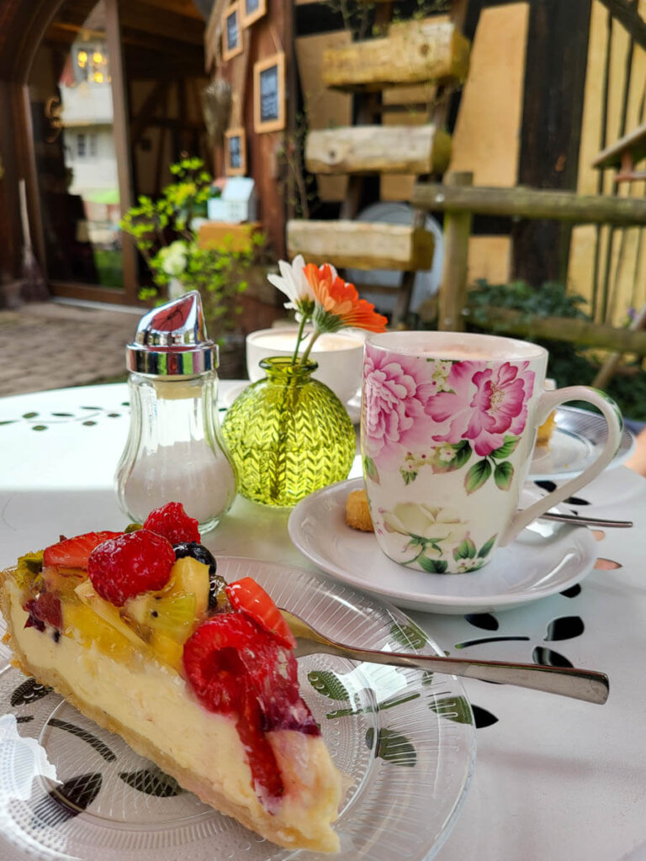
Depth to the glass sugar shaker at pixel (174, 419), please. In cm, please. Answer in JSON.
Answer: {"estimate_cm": 51.1}
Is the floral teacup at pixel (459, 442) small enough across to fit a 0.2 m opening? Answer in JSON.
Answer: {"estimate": true}
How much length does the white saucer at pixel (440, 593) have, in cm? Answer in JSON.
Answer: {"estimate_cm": 13.8}
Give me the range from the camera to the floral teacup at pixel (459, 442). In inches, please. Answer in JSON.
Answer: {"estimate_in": 17.3}
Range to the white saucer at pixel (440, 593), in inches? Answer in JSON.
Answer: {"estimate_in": 17.1}
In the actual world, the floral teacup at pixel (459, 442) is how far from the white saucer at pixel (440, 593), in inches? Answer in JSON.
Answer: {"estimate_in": 2.7}
